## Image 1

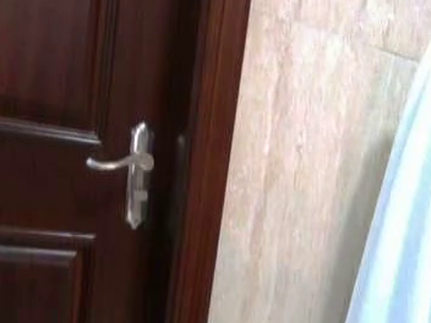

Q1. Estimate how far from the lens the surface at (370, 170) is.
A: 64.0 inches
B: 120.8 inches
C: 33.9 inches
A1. C: 33.9 inches

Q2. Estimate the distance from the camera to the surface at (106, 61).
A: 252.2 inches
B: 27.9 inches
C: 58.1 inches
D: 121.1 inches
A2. B: 27.9 inches

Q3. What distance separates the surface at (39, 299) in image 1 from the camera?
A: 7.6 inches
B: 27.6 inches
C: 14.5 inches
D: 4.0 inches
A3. B: 27.6 inches

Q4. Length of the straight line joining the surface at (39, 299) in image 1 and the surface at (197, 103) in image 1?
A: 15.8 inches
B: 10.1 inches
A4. A: 15.8 inches

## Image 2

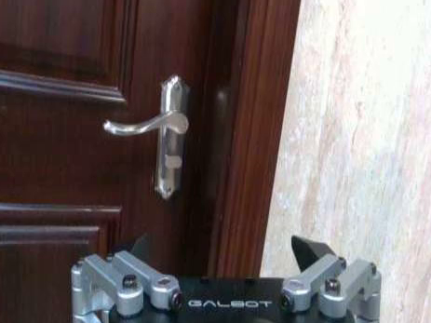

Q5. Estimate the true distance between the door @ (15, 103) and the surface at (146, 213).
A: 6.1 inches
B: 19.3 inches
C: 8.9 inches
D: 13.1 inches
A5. C: 8.9 inches

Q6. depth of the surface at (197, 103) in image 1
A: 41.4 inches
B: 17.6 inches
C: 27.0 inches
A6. C: 27.0 inches

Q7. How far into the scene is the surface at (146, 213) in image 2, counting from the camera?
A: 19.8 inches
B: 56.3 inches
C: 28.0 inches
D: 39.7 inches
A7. A: 19.8 inches

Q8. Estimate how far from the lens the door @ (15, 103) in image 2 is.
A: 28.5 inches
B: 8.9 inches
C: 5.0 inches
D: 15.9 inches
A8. D: 15.9 inches

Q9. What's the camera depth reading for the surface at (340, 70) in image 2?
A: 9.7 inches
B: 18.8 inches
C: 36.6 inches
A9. B: 18.8 inches

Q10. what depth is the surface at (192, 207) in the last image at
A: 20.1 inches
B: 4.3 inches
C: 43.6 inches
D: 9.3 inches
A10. A: 20.1 inches

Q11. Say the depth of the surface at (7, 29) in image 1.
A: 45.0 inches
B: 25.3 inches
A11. B: 25.3 inches

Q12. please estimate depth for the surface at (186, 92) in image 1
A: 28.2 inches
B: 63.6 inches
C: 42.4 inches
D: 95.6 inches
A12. A: 28.2 inches

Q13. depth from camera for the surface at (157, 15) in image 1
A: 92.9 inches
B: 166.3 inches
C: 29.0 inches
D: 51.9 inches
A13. C: 29.0 inches

